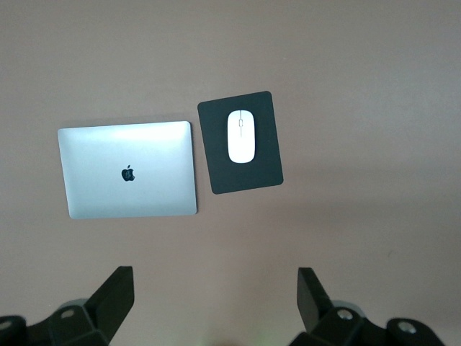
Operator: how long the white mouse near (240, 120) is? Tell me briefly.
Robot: Lengthwise, the white mouse near (240, 120) comes in at around 113 mm.
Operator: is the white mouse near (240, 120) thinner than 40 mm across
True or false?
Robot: false
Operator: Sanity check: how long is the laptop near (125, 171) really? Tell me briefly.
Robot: Judging from the image, the laptop near (125, 171) is about 303 mm long.
